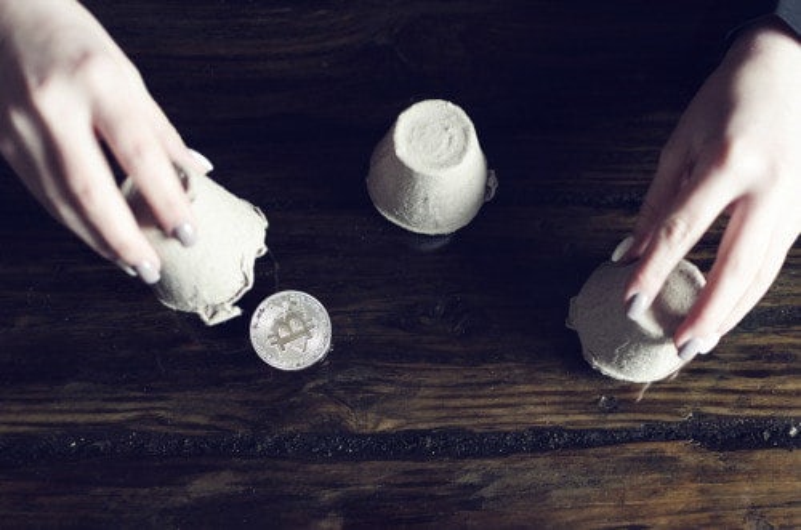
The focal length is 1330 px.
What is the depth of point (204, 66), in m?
0.693
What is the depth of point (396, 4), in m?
0.708
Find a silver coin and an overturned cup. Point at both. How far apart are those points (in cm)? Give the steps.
Silver coin: pixel (290, 330), depth ≈ 65.3 cm
Overturned cup: pixel (212, 252), depth ≈ 59.9 cm
Difference in the image plane ≈ 4.9 cm
Depth difference = 65.3 - 59.9 = 5.4 cm
Total distance = sqrt(difference in the image plane^2 + depth difference^2) = sqrt(4.9^2 + 5.4^2) = 7.3 cm
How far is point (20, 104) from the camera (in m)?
0.566
